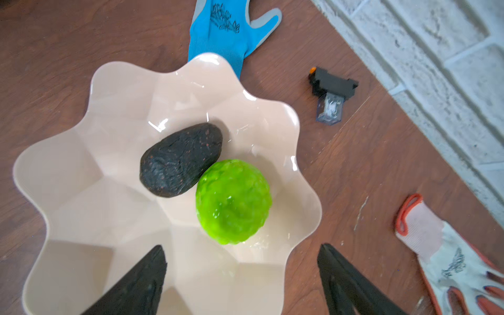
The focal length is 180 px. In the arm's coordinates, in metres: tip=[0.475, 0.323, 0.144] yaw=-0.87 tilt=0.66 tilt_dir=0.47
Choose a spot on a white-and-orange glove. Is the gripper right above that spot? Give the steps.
White-and-orange glove: at (441, 254)
Spot straight below the gripper: (229, 230)
Offset right in the image: about 0.321 m
Offset up in the image: about -0.061 m
Image right, in the arm's axes = (cos(yaw), sin(yaw)) = (cos(-0.87), sin(-0.87)) = (0.645, -0.764)
Image up, in the arm's axes = (-sin(yaw), cos(yaw)) = (0.764, 0.645)
Move = offset right * image right + offset up * image up = 0.321 * (0.645, -0.764) + (-0.061) * (0.764, 0.645) = (0.160, -0.285) m
Goal = tip + move = (0.475, 0.323) + (0.160, -0.285) = (0.635, 0.038) m
Length of the move = sqrt(0.160^2 + (-0.285)^2) = 0.327 m
Lined up (within 0.02 m)? 0.327 >= 0.02, so no
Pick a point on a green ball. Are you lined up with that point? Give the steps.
Green ball: at (233, 197)
Spot straight below the gripper: (229, 230)
Offset right in the image: about 0.003 m
Offset up in the image: about 0.025 m
Image right, in the arm's axes = (cos(yaw), sin(yaw)) = (cos(-0.87), sin(-0.87)) = (0.645, -0.764)
Image up, in the arm's axes = (-sin(yaw), cos(yaw)) = (0.764, 0.645)
Move = offset right * image right + offset up * image up = 0.003 * (0.645, -0.764) + 0.025 * (0.764, 0.645) = (0.021, 0.014) m
Goal = tip + move = (0.475, 0.323) + (0.021, 0.014) = (0.496, 0.337) m
Length of the move = sqrt(0.021^2 + 0.014^2) = 0.025 m
Lined up (within 0.02 m)? 0.025 >= 0.02, so no
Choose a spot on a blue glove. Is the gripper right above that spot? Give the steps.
Blue glove: at (223, 32)
Spot straight below the gripper: (229, 230)
Offset right in the image: about -0.002 m
Offset up in the image: about 0.233 m
Image right, in the arm's axes = (cos(yaw), sin(yaw)) = (cos(-0.87), sin(-0.87)) = (0.645, -0.764)
Image up, in the arm's axes = (-sin(yaw), cos(yaw)) = (0.764, 0.645)
Move = offset right * image right + offset up * image up = -0.002 * (0.645, -0.764) + 0.233 * (0.764, 0.645) = (0.177, 0.152) m
Goal = tip + move = (0.475, 0.323) + (0.177, 0.152) = (0.652, 0.475) m
Length of the move = sqrt(0.177^2 + 0.152^2) = 0.233 m
Lined up (within 0.02 m)? 0.233 >= 0.02, so no
